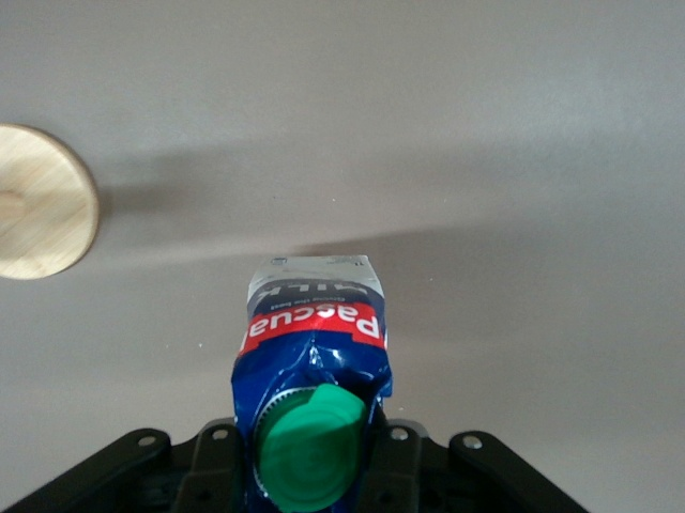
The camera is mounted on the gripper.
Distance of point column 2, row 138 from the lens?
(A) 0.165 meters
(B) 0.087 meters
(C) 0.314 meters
(C) 0.314 meters

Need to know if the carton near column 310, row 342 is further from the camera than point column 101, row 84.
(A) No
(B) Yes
(A) No

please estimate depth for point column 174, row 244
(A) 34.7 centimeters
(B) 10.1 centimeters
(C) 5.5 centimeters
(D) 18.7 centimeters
(A) 34.7 centimeters

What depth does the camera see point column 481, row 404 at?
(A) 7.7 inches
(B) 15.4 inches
(B) 15.4 inches

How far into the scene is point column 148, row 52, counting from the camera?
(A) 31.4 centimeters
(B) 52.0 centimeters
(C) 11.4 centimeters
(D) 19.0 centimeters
(A) 31.4 centimeters

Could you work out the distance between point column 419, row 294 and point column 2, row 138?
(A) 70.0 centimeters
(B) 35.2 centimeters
(B) 35.2 centimeters

